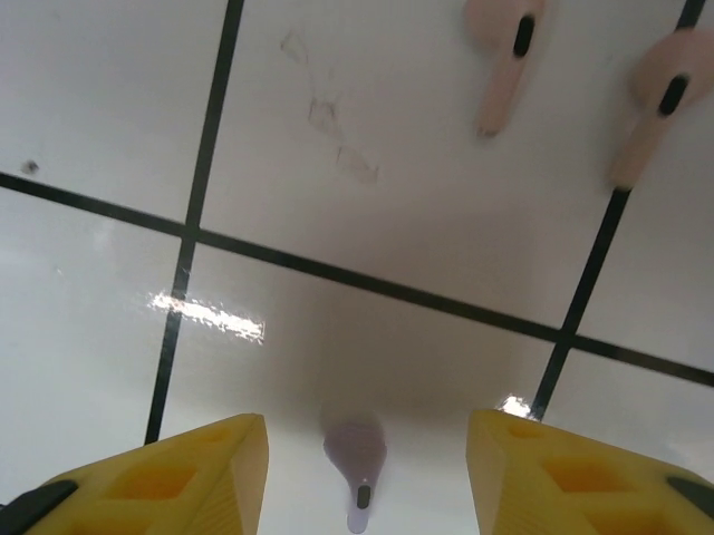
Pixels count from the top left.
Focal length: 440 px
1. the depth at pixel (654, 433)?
About 4.5 inches.
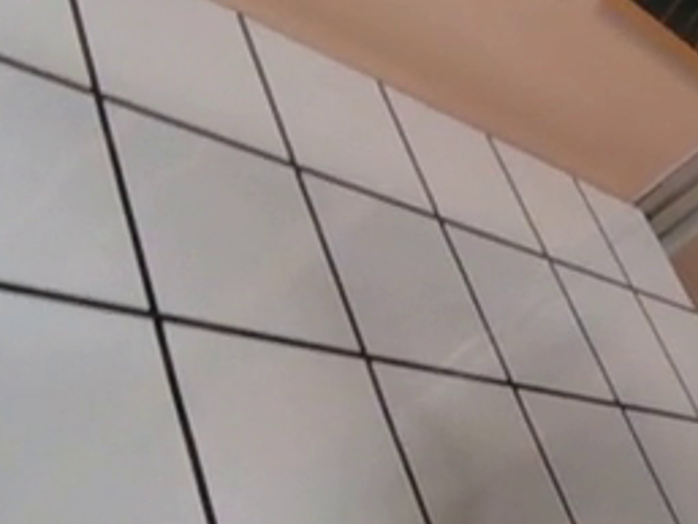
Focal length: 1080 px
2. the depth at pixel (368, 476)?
About 15.0 inches.
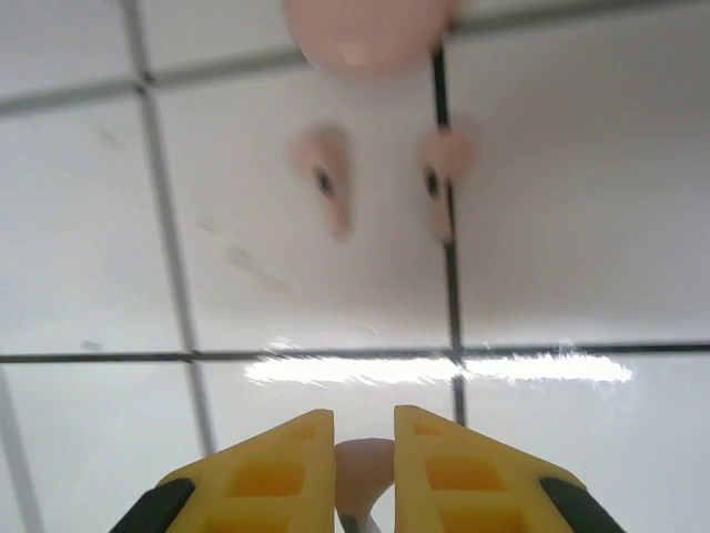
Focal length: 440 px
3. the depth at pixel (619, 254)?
About 5.1 inches.
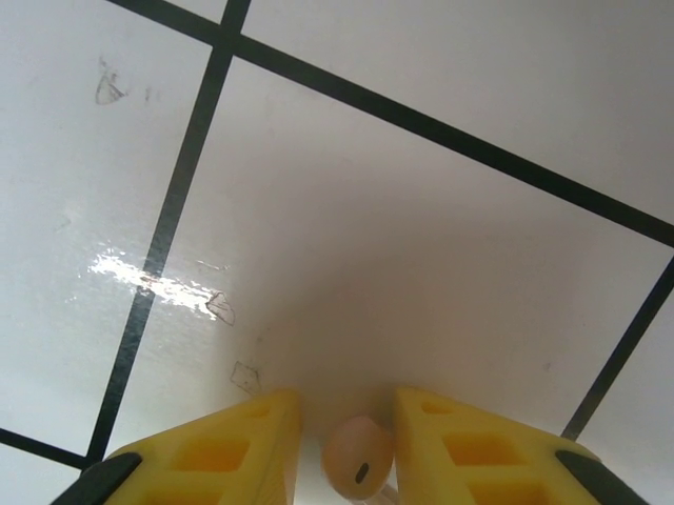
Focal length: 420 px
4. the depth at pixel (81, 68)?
About 3.0 inches.
